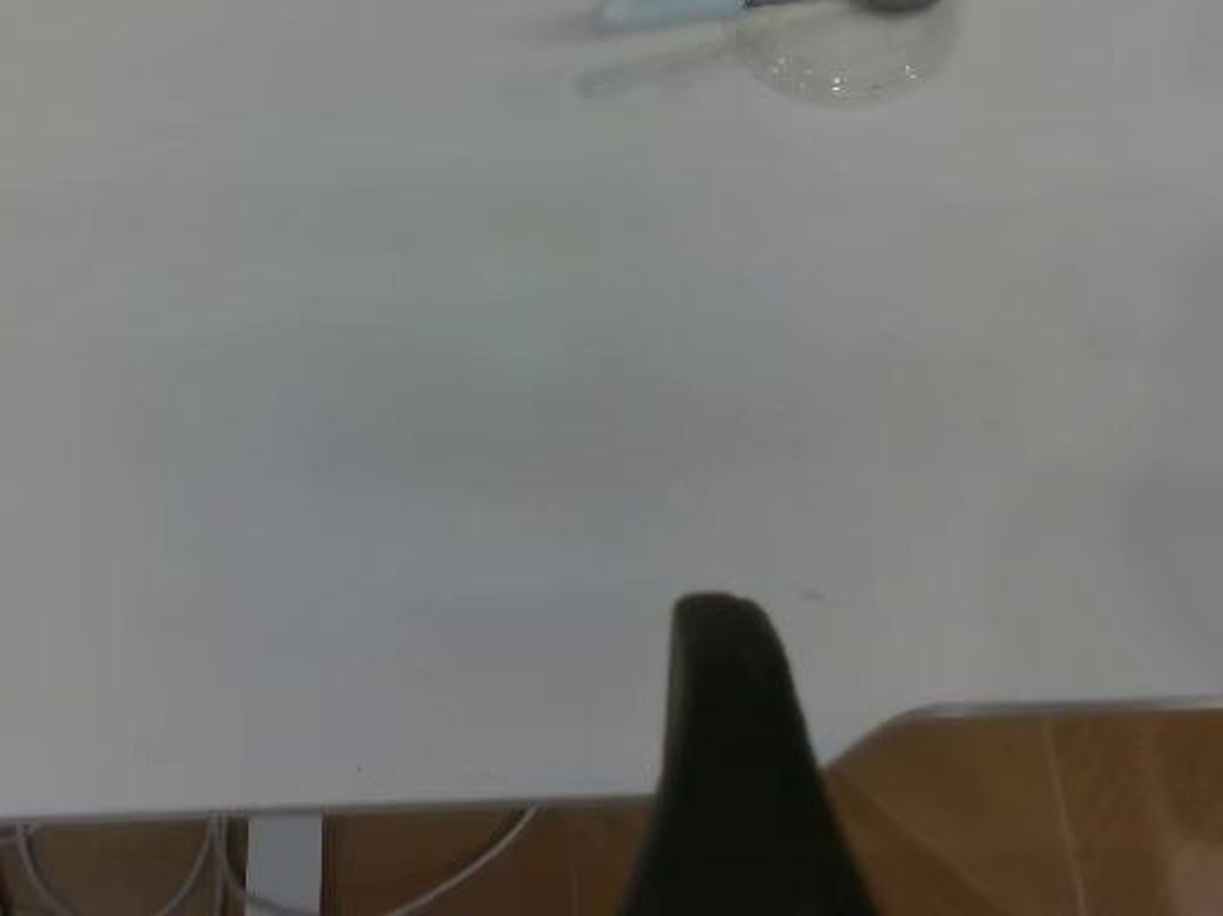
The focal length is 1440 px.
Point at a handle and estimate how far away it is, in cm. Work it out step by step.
Location: (668, 5)
Edge pixels: (596, 12), (745, 6)
Apparent size = √((745 - 596)² + (12 - 6)²) = 149 px
Physical size ≈ 5.8 cm
Depth = focal length × physical size / apparent size = 1440 × 5.8 / 149 = 56.1 cm
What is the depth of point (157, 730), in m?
0.464
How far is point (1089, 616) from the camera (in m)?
0.467
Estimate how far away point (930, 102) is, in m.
0.550
